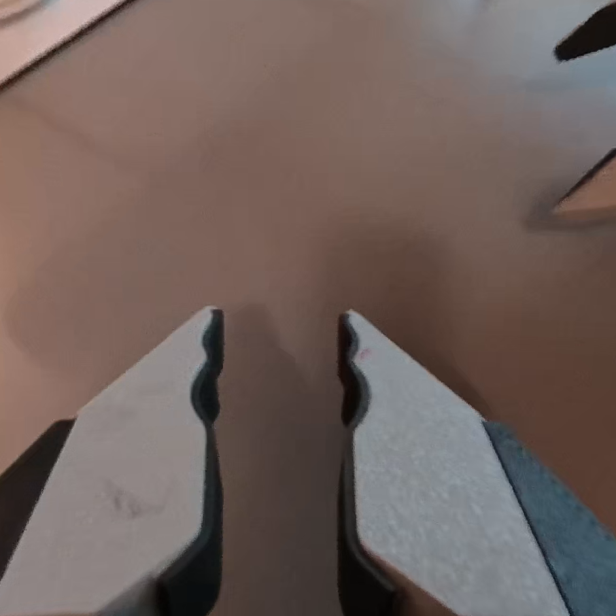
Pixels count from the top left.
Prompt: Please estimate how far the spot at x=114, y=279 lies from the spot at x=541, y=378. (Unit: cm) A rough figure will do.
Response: 17 centimeters

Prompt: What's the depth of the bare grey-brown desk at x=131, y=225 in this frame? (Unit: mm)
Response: 237 millimeters

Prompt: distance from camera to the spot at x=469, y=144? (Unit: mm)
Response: 239 millimeters

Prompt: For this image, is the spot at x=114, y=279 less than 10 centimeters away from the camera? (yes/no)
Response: No

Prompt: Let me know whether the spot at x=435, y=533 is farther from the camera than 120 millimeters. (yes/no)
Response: No

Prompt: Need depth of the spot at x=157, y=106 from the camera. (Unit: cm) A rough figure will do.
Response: 28 centimeters

